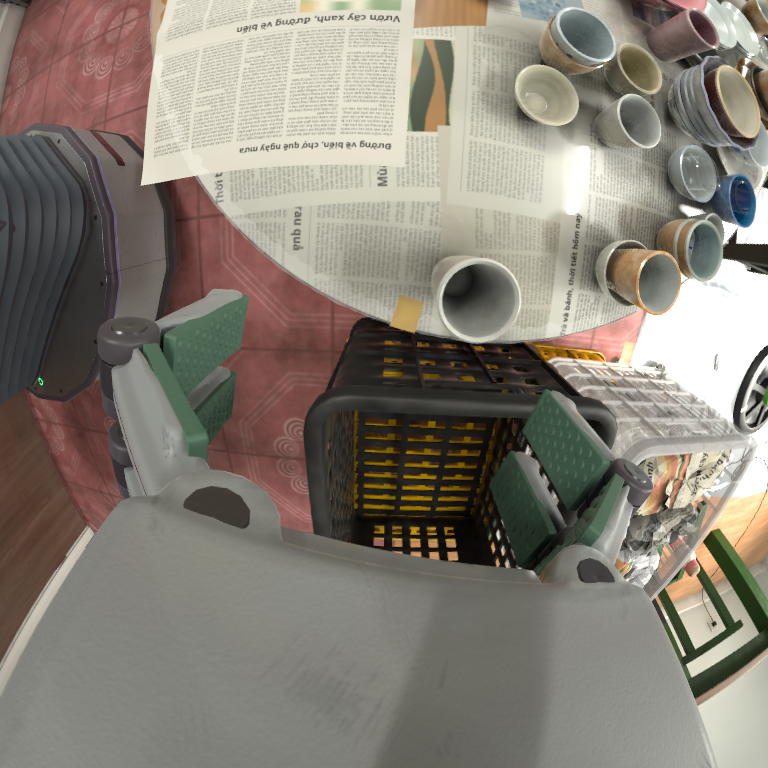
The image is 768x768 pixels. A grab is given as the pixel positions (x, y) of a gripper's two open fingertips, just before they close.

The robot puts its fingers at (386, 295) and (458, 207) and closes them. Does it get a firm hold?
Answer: No

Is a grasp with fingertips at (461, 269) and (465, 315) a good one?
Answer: No

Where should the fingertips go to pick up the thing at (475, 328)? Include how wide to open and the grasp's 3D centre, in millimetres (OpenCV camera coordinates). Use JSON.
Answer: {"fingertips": [[429, 319], [492, 249]], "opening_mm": 84, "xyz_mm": [67, -87, 293]}

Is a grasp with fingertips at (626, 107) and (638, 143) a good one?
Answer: No

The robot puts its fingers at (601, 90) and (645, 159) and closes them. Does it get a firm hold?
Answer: Yes

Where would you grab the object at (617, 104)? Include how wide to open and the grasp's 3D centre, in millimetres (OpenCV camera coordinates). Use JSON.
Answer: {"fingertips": [[606, 91], [637, 160]], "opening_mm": 78, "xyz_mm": [238, -257, 225]}

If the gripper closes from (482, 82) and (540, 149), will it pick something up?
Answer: No

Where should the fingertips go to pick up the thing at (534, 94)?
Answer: [[506, 71], [564, 136]]

